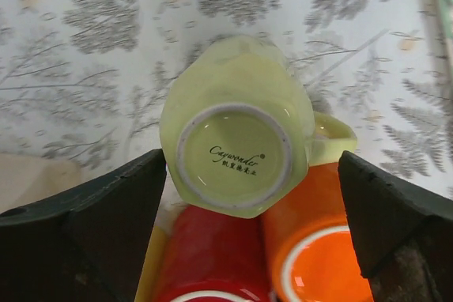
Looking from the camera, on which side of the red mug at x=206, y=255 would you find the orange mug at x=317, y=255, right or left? right
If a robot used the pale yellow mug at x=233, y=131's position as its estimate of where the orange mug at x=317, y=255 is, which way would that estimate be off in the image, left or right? left
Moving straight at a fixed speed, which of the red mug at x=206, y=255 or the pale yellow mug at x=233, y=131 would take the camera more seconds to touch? the red mug
